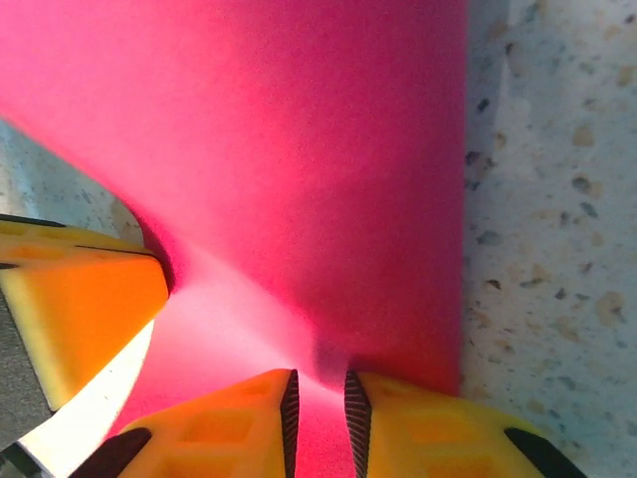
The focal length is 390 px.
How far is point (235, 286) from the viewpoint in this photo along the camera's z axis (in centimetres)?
10.1

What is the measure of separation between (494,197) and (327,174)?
1.17 inches

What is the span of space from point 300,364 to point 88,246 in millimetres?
66

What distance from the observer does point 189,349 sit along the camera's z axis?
126 mm

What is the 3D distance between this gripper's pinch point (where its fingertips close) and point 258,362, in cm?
2.5

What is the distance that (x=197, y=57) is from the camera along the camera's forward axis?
0.263 ft

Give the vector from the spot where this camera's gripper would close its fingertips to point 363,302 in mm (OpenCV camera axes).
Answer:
(8, -22, -11)

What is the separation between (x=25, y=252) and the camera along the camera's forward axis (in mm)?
90

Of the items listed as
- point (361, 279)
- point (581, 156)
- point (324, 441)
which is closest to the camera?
point (581, 156)

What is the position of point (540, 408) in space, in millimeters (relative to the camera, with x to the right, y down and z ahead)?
(40, 30, 70)

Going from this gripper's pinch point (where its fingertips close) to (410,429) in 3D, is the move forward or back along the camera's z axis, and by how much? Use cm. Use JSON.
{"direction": "back", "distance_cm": 2.9}

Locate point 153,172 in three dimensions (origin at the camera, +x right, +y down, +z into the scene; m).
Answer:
(-0.044, -0.019, 0.102)

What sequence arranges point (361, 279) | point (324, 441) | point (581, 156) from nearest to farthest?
1. point (581, 156)
2. point (361, 279)
3. point (324, 441)

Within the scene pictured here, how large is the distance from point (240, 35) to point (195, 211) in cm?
4.4

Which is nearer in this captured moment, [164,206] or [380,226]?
[380,226]

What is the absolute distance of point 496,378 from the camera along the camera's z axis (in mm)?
72

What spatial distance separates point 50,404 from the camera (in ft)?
0.288

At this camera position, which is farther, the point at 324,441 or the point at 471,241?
the point at 324,441

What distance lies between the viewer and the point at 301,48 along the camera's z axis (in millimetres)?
67

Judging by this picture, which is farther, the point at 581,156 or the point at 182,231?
the point at 182,231

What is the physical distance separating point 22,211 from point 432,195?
16.7 centimetres

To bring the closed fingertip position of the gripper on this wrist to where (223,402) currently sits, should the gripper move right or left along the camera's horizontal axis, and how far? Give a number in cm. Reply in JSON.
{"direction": "left", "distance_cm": 1.9}

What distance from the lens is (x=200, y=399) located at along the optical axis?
0.239 ft

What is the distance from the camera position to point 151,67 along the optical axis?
3.50 inches

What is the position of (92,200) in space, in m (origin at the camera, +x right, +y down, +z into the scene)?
(-0.074, -0.014, 0.125)

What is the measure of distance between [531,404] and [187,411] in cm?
6.2
